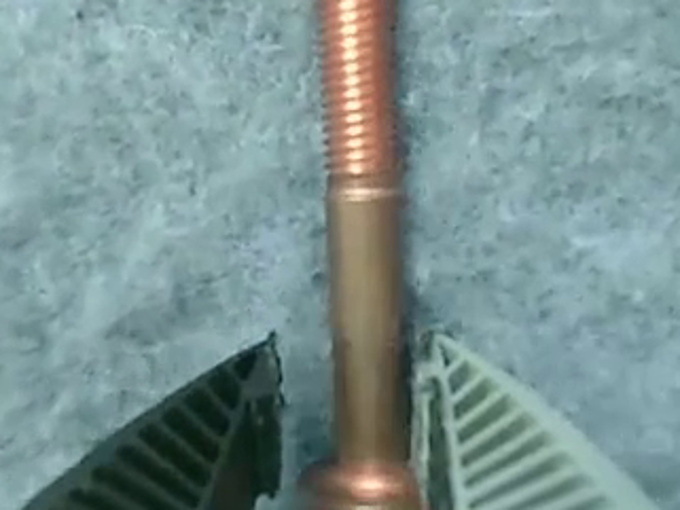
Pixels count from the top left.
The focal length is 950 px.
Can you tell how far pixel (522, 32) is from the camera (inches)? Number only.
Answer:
4.8
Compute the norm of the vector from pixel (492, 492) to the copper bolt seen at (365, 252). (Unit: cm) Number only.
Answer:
3.4
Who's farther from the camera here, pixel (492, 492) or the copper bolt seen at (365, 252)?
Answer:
copper bolt seen at (365, 252)
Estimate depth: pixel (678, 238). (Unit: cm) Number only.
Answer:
12.6
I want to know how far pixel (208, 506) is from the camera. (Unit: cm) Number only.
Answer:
9.7
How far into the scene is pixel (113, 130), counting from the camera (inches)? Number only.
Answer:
4.8
